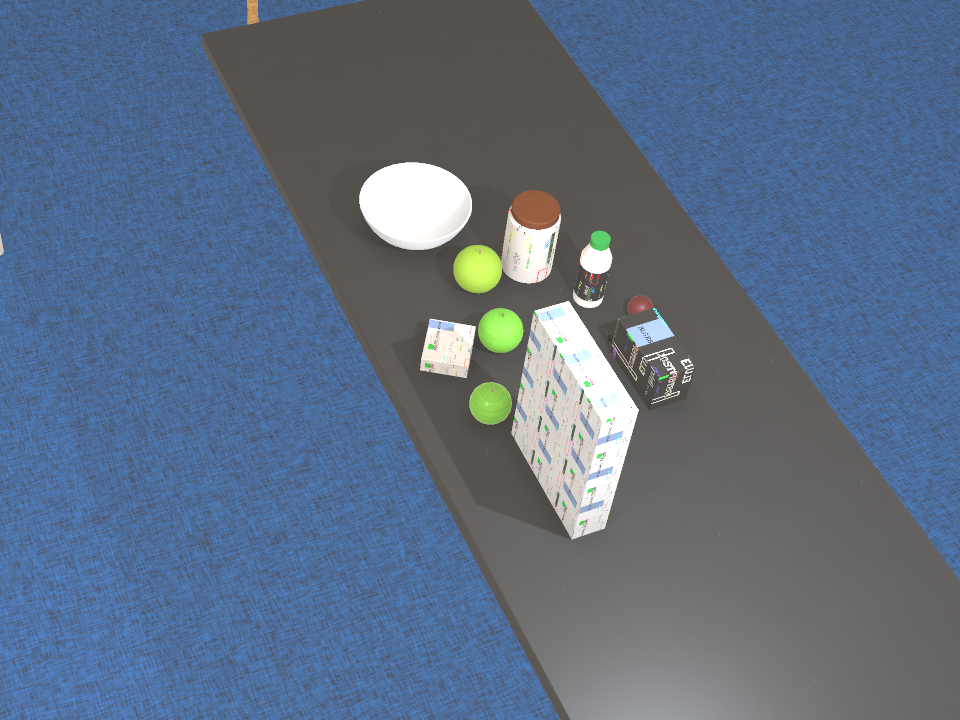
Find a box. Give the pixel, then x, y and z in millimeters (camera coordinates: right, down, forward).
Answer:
[448,348], at (-47, -17, 2292)

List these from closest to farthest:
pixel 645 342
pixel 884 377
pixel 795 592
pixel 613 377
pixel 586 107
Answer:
pixel 613 377 < pixel 795 592 < pixel 645 342 < pixel 586 107 < pixel 884 377

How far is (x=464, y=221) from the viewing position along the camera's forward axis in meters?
2.438

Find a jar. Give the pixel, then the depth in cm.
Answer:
(531, 236), 234.2 cm

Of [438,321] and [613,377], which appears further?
[438,321]

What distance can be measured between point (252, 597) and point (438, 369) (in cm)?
96.2

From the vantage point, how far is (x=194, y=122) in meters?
3.899

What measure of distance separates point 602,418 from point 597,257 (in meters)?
0.468

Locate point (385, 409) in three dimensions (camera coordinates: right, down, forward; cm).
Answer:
(-20.7, 10.9, 337.1)

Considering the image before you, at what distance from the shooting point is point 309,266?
3.621 meters

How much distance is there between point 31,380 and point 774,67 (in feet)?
7.205

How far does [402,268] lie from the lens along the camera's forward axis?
2425 millimetres

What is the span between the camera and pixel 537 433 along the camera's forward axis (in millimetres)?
2138

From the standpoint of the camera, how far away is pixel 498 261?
7.791 feet

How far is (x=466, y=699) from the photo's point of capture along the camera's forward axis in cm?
294.2

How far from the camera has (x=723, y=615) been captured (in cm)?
207.4

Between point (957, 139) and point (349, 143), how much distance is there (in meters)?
2.174

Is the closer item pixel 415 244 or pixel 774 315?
pixel 415 244

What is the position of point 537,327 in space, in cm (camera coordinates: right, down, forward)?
(7.6, -4.3, 203.3)
